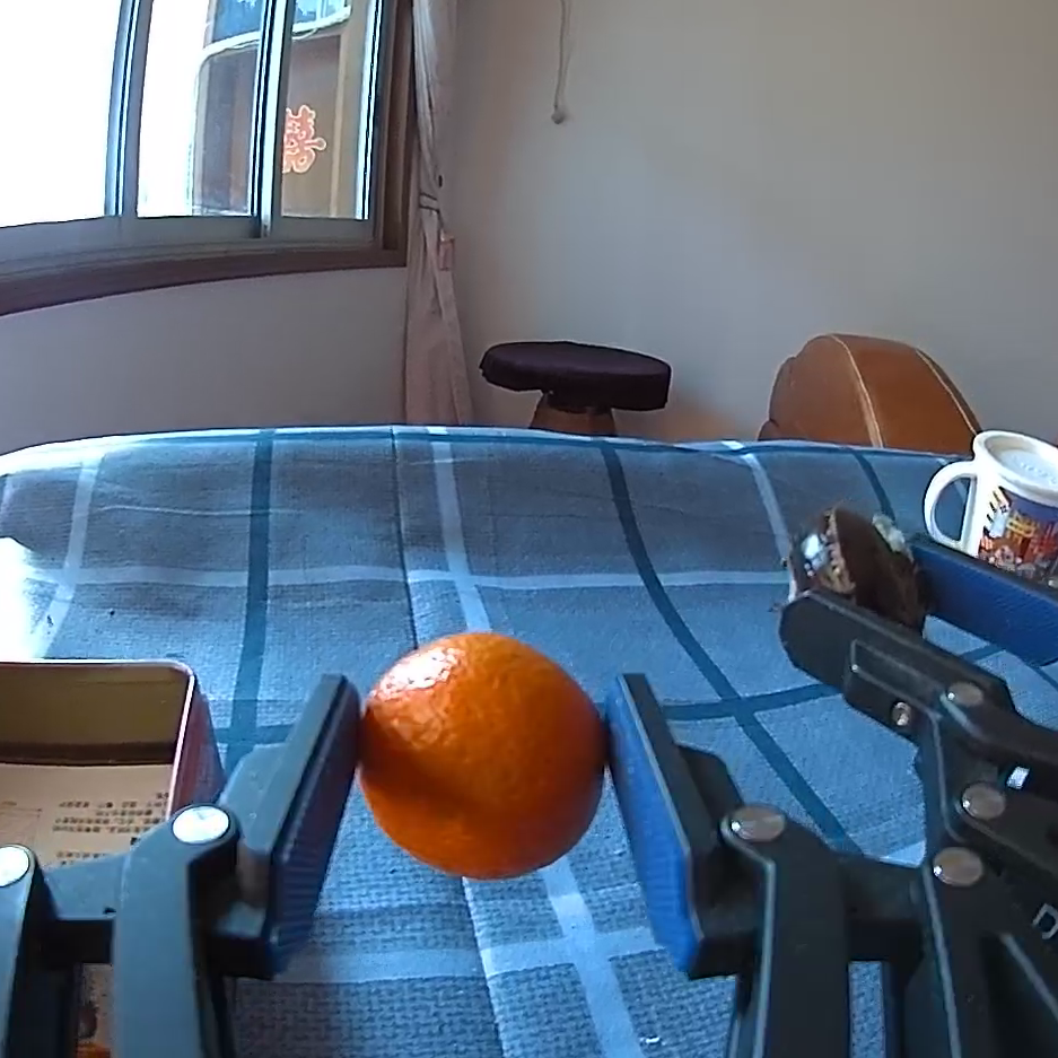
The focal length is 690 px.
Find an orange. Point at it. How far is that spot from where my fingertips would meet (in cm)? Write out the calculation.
Where the fingertips would meet: pixel (479, 698), depth ≈ 13.1 cm
Orange: pixel (484, 752), depth ≈ 10.5 cm
Forward = object depth - fingertip depth = 10.5 - 13.1 = -2.6 cm
Right of the fingertips ≈ 0.1 cm
Down from the fingertips ≈ 0.2 cm
Straight-line distance = sqrt(forward^2 + right^2 + down^2) = sqrt((-2.6)^2 + 0.1^2 + 0.2^2) = 2.6 cm
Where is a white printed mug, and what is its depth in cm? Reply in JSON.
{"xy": [1013, 507], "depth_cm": 34.9}
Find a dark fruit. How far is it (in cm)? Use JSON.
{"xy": [857, 553], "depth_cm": 13.7}
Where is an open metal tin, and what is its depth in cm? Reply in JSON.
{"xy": [26, 682], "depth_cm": 19.8}
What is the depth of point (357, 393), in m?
2.173
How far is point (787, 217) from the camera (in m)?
2.074
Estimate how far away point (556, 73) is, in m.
2.147
